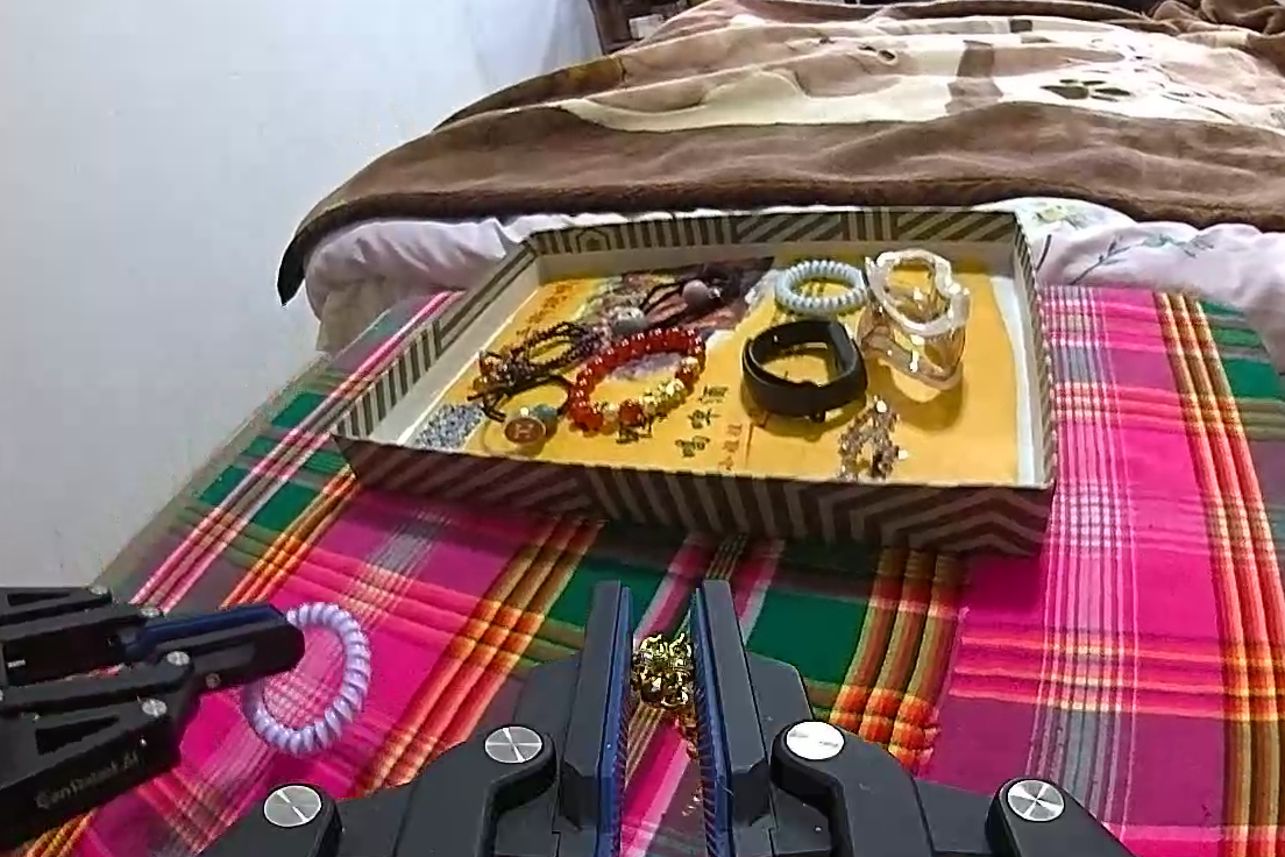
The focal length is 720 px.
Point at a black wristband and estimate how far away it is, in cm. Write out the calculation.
Position in the image: (785, 396)
Opposite edges: (745, 387), (859, 354)
Size in pixels = √((859 − 745)² + (387 − 354)²) = 119 px
Physical size ≈ 5.3 cm
Distance = focal length × physical size / size in pixels = 720 × 5.3 / 119 = 32.1 cm
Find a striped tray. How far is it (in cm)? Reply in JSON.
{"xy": [946, 517], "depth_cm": 22.8}
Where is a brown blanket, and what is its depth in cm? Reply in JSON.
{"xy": [817, 134], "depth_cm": 77.8}
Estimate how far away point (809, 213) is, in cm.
41.5
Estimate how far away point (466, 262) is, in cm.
72.7
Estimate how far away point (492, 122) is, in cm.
88.7
